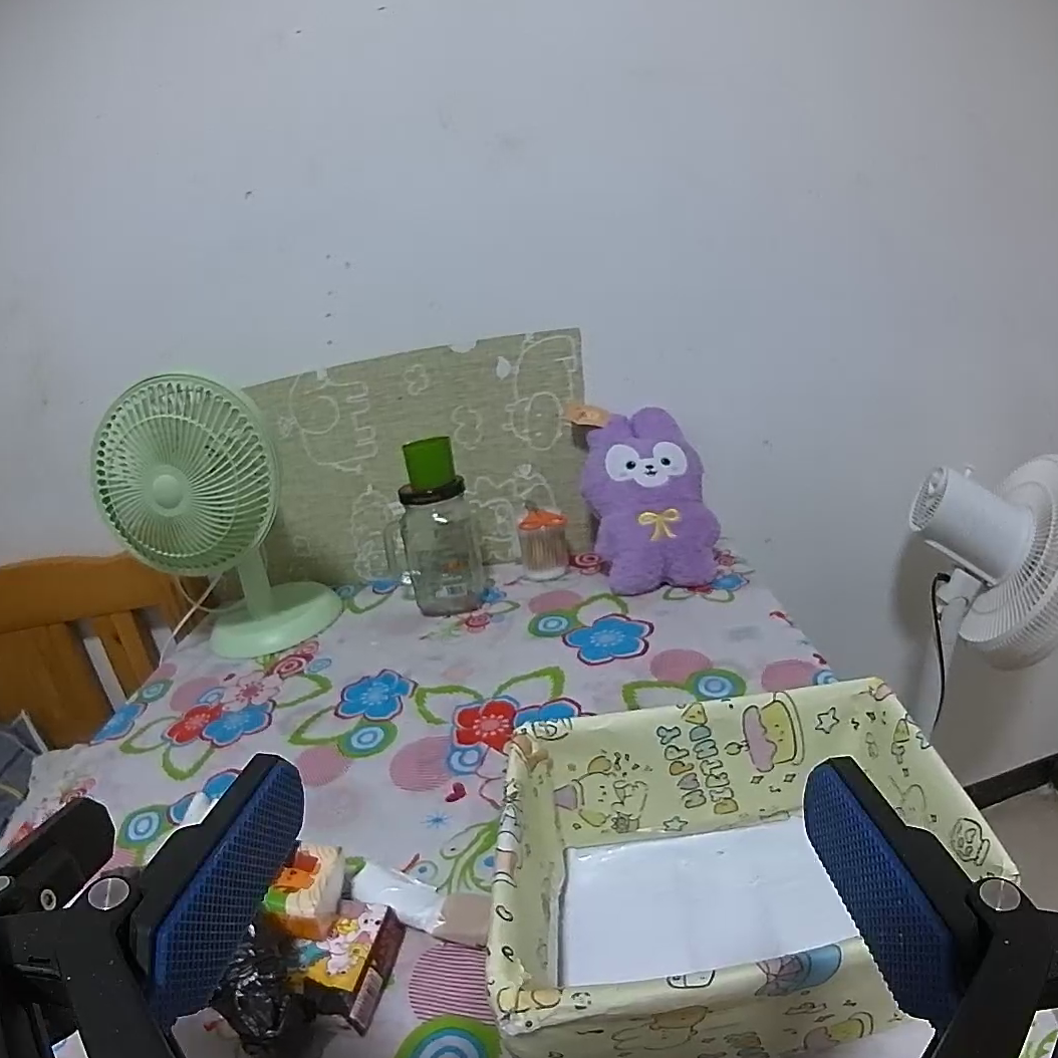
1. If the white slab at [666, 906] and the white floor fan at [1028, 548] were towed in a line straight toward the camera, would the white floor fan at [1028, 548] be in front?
no
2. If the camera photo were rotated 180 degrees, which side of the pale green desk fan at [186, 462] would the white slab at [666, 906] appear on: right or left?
left
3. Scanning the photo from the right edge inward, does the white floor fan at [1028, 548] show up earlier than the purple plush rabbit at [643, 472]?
yes
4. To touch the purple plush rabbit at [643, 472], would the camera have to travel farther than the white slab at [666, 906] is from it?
yes
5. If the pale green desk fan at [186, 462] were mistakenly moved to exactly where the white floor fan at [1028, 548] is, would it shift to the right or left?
right
